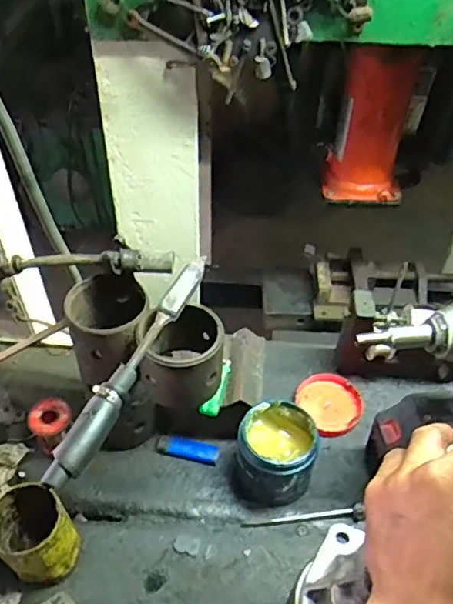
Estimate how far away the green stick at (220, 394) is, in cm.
72.2
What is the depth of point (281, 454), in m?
0.645
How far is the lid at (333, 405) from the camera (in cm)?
79.2
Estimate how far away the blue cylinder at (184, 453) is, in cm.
73.4
